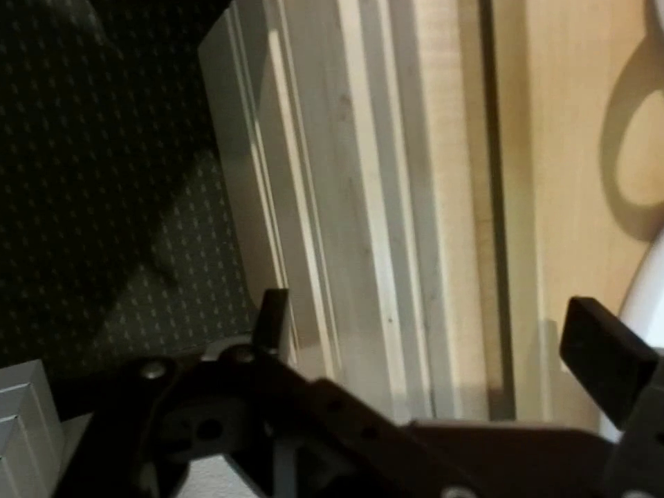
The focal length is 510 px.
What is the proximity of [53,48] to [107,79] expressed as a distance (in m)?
0.08

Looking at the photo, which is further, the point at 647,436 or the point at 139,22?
the point at 139,22

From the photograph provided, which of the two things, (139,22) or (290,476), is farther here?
(139,22)

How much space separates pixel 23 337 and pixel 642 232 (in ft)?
2.80

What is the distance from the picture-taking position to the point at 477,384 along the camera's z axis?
226mm

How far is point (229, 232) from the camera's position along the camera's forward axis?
33.63 inches

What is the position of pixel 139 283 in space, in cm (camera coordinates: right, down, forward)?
(-31.2, 5.6, 82.7)

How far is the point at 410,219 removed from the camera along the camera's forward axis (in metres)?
0.23

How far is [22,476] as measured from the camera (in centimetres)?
50.7

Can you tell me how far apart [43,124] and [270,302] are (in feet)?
2.43

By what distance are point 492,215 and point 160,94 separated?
68.9 centimetres

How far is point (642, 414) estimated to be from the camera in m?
0.09

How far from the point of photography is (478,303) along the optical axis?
217 mm

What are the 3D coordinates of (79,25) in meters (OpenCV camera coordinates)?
(-0.357, -0.316, 0.725)

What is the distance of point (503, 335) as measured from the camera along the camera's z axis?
0.22 m

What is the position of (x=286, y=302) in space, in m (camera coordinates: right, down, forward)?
(-0.013, 0.015, 0.143)

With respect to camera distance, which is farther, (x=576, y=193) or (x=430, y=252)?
(x=430, y=252)

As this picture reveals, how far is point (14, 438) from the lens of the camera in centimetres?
51.4

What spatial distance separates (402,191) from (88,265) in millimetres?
704

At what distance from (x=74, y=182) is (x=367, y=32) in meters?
0.67

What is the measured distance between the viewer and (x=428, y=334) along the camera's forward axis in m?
0.24

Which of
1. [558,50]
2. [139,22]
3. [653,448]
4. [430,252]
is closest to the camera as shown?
[653,448]

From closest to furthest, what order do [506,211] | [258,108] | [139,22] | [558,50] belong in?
[558,50]
[506,211]
[258,108]
[139,22]
